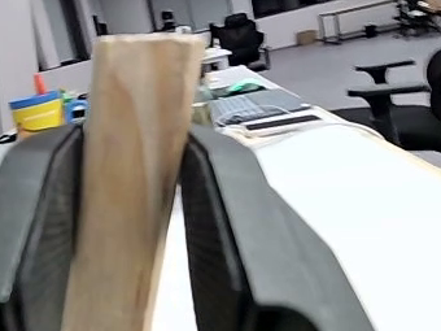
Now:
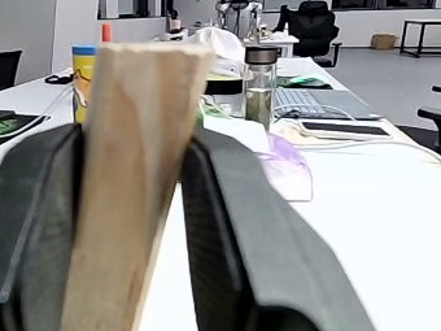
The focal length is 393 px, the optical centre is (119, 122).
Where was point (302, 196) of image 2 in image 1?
hidden
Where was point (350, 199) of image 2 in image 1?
[299, 184]
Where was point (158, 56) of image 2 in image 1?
moved
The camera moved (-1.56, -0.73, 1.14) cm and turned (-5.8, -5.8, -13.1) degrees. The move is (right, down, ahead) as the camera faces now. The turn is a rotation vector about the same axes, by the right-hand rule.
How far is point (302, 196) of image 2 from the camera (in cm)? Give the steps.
Match in image 1: hidden, so can't triangulate
Depth ≈ 46.4 cm
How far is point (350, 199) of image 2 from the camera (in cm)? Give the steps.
Match in image 1: (299, 184)
Lens distortion: small
Without the rotation = (299, 184) rotated by (5.8, 5.8, 13.1) degrees = (331, 191)
Parallax in x = 331 - 350 = -19 px
Pixels from centre = 331 - 119 = 212 px
Depth = (focal length · move right - pixels from centre · move ahead) / parallax = (393 · (-1.56) - 212 · 1.14) / (-19) = (-613.08 - 241.68) / (-19) = -854.76 / (-19) = 45.0 cm
